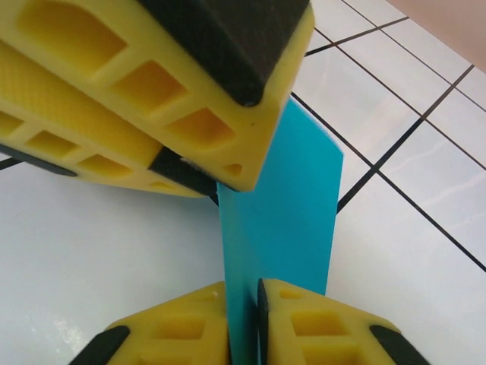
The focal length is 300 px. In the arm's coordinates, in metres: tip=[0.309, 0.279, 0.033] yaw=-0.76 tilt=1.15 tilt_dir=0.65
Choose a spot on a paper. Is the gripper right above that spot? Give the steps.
Paper: pixel (285, 205)
Where the gripper would land: (228, 315)
Offset right in the image ~ 0.022 m
Offset up in the image ~ 0.046 m
Image right, in the arm's axes = (cos(yaw), sin(yaw)) = (cos(-0.76), sin(-0.76)) = (0.725, -0.689)
Image up, in the arm's axes = (-sin(yaw), cos(yaw)) = (0.689, 0.725)
Move = offset right * image right + offset up * image up = 0.022 * (0.725, -0.689) + 0.046 * (0.689, 0.725) = (0.048, 0.018) m
Goal = tip + move = (0.309, 0.279) + (0.048, 0.018) = (0.357, 0.297) m
Length of the move = sqrt(0.048**2 + 0.018**2) = 0.051 m
Lined up (within 0.02 m)? 0.051 >= 0.02, so no
